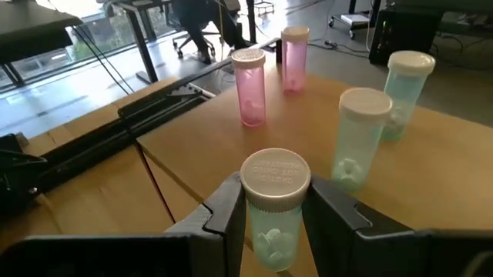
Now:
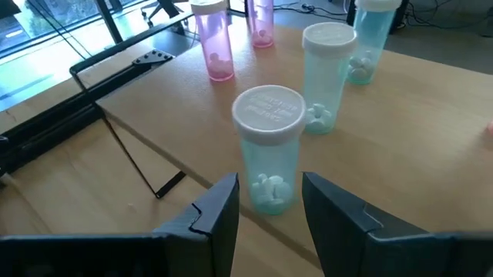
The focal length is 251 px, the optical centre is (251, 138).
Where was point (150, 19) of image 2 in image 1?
[180, 49]
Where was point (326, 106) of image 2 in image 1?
[358, 162]
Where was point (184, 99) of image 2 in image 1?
[217, 142]
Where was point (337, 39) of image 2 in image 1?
[373, 107]
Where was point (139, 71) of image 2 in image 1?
[170, 103]
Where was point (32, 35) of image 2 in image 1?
[74, 59]
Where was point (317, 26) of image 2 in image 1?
[354, 92]
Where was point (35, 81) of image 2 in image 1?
[71, 101]
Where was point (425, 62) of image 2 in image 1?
[456, 120]
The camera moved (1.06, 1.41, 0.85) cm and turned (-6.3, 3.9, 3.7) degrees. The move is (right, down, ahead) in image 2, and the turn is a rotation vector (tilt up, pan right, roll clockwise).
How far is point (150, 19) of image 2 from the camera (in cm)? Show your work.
Match in image 1: (180, 49)
Lens distortion: small
Without the rotation = (180, 49) rotated by (6.3, -3.9, -3.7) degrees = (150, 20)
Disparity in y = 20 - 19 = 1 px, too small to triangulate
Estimated depth ~ 286.1 cm
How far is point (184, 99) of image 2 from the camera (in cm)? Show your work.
Match in image 1: (217, 142)
Lens distortion: small
Without the rotation = (217, 142) rotated by (6.3, -3.9, -3.7) degrees = (199, 117)
Disparity in y = 117 - 99 = 18 px
Pixels from centre = 117 - 138 = -21 px
Depth = (focal length * move down - pixels from centre * move ahead) / disparity = (251 * 1.41 - (-21) * 0.85) / 18 = (353.91 - (-17.85)) / 18 = 371.76 / 18 = 20.7 cm
